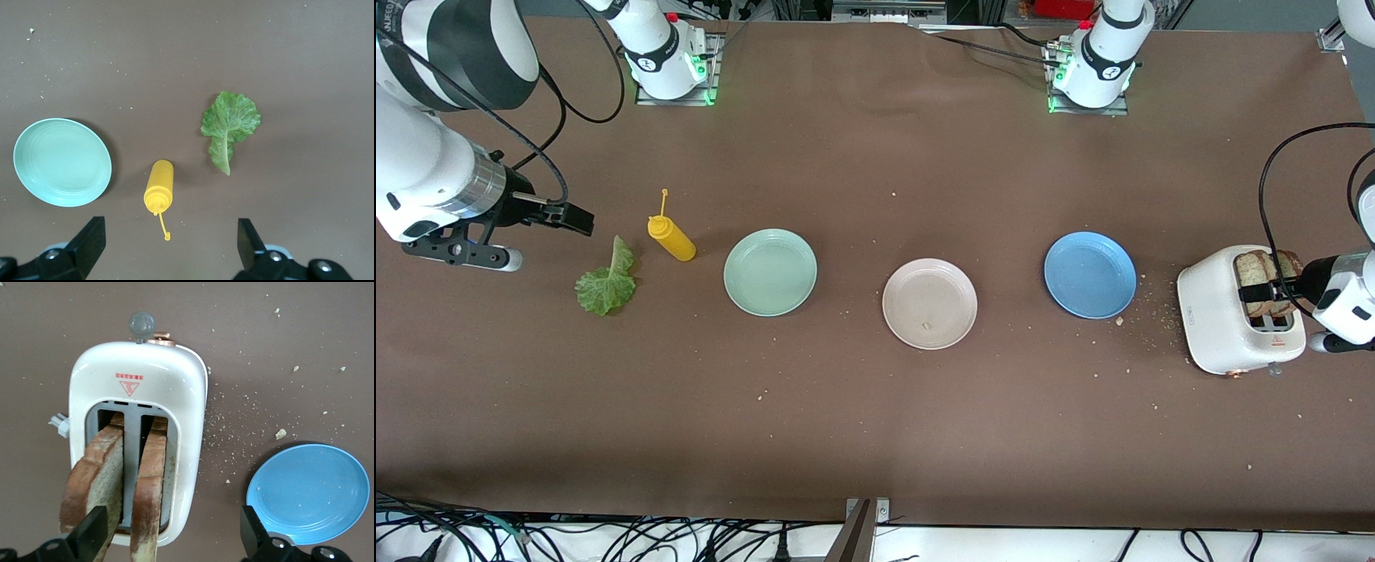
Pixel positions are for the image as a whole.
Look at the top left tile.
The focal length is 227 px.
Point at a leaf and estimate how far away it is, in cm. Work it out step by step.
Location: (230, 126)
Edge pixels: (210, 154), (245, 96)
Size in pixels = √((245 - 210)² + (154 - 96)²) = 68 px
True size ≈ 14.2 cm
Depth = focal length · true size / size in pixels = 227 · 14.2 / 68 = 47.4 cm
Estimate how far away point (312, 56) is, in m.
0.454
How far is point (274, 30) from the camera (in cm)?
43.8
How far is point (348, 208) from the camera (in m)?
0.556
